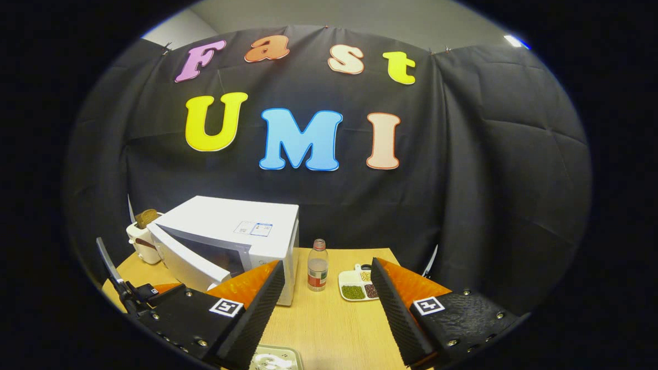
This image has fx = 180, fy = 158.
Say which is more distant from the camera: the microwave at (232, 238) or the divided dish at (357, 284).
divided dish
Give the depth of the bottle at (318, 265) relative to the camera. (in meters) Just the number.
0.430
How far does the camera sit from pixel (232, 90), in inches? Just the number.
24.4
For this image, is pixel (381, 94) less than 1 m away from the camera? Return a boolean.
True
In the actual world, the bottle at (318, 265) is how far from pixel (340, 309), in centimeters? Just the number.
17.6
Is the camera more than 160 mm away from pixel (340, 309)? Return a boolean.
True
